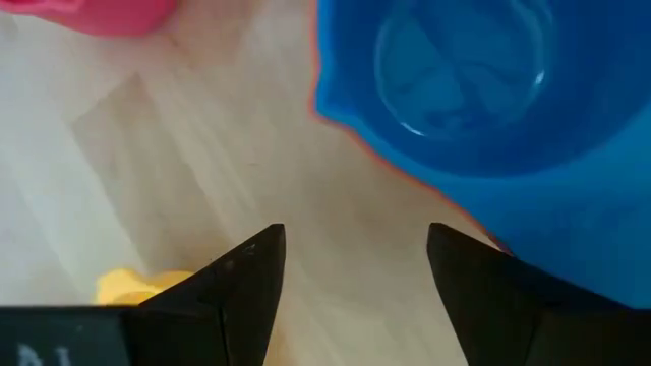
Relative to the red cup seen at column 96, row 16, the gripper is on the right.
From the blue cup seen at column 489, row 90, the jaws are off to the left as seen in the photo.
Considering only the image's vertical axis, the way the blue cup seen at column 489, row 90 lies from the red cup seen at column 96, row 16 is down.
